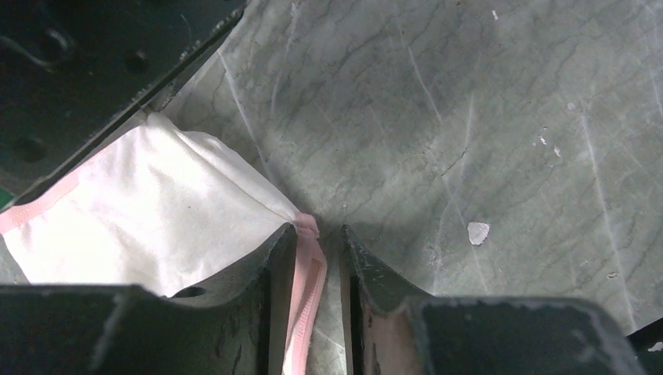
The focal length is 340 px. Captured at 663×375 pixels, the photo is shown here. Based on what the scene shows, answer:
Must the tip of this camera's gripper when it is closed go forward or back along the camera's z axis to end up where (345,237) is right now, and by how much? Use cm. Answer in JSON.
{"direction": "back", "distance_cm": 2.7}

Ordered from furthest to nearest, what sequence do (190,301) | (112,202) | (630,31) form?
(112,202) → (630,31) → (190,301)

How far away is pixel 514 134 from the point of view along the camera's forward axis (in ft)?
0.431

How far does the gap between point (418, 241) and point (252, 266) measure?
0.081m

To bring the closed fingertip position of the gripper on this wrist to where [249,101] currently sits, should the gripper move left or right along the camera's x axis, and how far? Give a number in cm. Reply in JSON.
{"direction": "left", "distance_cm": 3.0}

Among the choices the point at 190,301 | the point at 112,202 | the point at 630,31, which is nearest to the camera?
the point at 190,301

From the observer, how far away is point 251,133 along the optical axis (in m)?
0.152

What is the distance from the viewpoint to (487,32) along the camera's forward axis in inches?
4.96

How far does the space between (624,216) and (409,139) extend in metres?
0.088

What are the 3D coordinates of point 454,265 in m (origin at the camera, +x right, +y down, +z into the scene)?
(0.054, 0.033, 0.146)

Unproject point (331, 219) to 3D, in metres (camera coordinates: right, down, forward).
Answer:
(0.000, 0.013, 0.153)

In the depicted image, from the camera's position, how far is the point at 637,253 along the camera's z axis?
131 mm

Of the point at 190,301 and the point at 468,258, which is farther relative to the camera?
the point at 468,258

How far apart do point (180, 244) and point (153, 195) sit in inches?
1.06

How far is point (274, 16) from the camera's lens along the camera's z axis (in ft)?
0.458

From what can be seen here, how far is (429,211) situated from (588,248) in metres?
0.064

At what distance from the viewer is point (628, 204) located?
12.8cm

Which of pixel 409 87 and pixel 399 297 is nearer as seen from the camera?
pixel 399 297

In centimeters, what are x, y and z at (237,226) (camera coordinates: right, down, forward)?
(-4.4, 1.7, 15.8)

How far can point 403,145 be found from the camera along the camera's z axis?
140 mm

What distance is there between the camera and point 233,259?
161 mm

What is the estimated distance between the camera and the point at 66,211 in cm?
17.2

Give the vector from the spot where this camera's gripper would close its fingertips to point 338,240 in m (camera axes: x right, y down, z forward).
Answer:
(0.010, 0.006, 0.005)

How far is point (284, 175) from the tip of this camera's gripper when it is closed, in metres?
0.028

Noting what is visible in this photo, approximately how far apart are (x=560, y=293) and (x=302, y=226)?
0.371 ft

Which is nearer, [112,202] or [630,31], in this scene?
[630,31]
